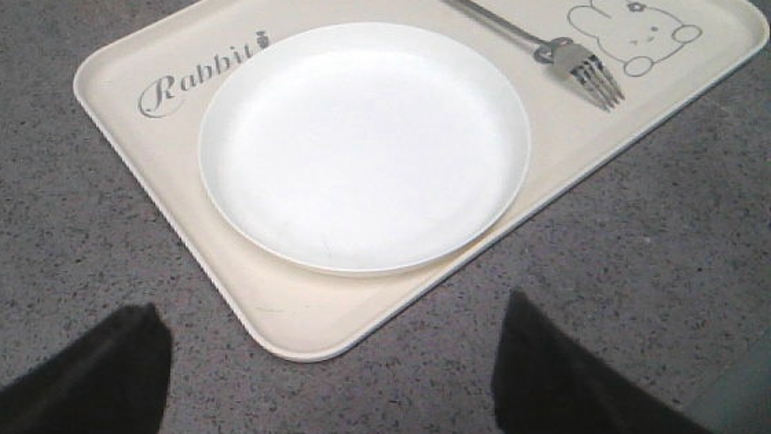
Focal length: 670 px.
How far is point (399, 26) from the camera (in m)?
0.433
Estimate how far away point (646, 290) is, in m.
0.330
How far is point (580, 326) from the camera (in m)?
0.321
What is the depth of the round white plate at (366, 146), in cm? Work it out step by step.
Real span: about 18.2 cm
Opposite edges: (199, 148), (528, 148)
Span in the image = 528 - 199 = 329 px
Depth = focal length * real span / span in the image = 670 * 18.2 / 329 = 37.1 cm
